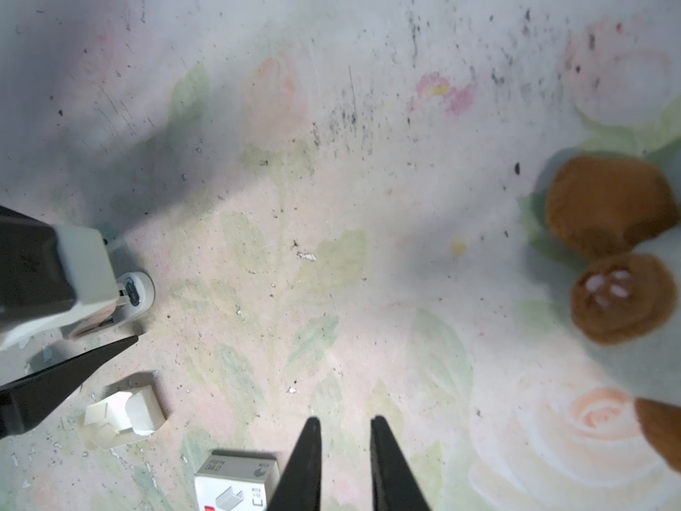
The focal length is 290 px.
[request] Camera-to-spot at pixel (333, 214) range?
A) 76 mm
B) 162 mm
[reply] B
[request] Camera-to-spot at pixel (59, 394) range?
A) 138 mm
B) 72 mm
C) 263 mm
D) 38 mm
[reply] A
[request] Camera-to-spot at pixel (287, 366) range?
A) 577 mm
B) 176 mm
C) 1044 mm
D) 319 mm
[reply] B
